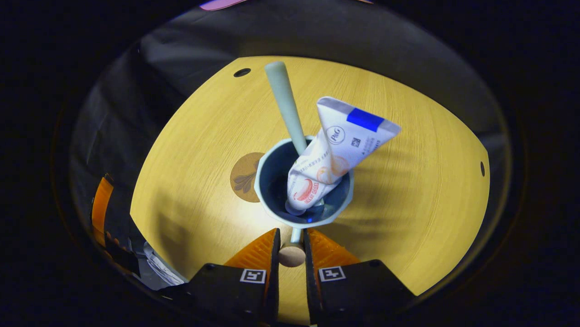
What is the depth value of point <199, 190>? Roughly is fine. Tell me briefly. Roughly 25 cm.
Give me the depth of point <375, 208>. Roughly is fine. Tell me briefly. Its depth is about 20 cm.
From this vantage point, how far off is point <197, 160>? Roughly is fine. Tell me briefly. 27 cm, roughly.
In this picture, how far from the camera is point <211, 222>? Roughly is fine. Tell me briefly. About 22 cm from the camera.
